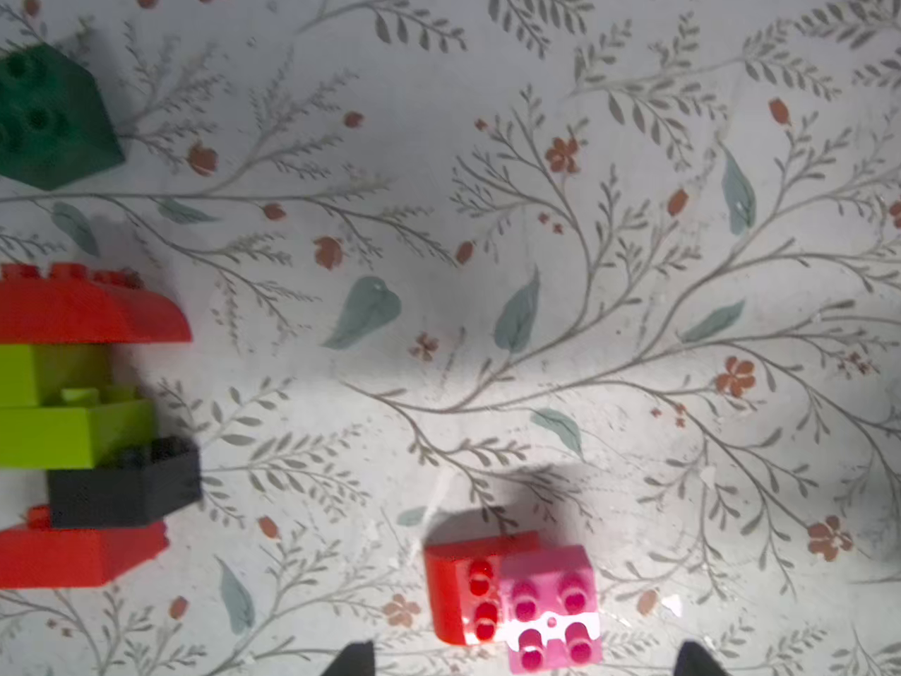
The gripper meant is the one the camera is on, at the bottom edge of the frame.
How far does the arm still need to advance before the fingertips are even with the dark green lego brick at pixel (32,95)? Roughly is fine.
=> 5 inches
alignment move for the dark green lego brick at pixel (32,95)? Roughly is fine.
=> left 6 inches; up 4 inches
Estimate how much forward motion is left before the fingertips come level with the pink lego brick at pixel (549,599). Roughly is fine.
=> 2 inches
